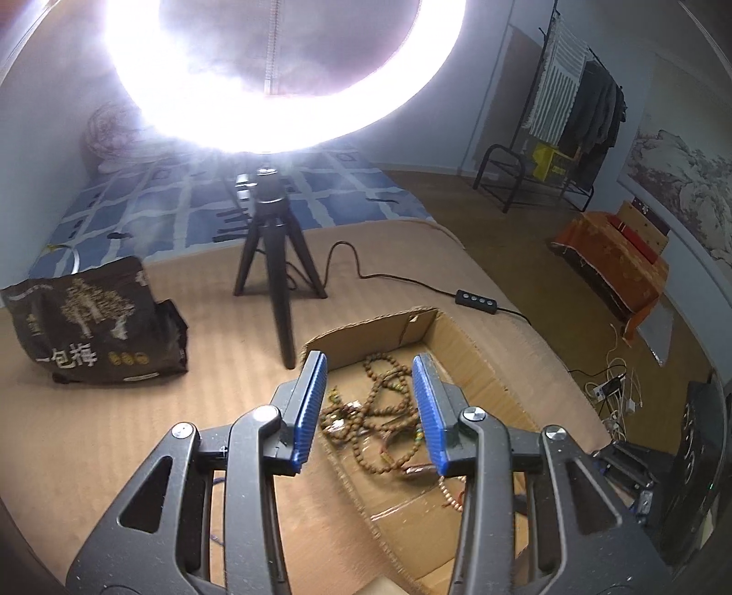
Which one is less deep in the scene, the spot at (563,380) or the spot at (513,408)?
[A] the spot at (513,408)
[B] the spot at (563,380)
[A] the spot at (513,408)
Depth to the spot at (580,138), please.
[A] 7650 mm
[B] 2456 mm
[C] 1392 mm
[D] 4335 mm
[C] 1392 mm
Tell me if the spot at (580,140) is beyond 3000 mm from the camera.
[A] Yes
[B] No
[B] No
Estimate how far from the lens the spot at (185,343) is.
[A] 274 mm
[B] 138 mm
[A] 274 mm
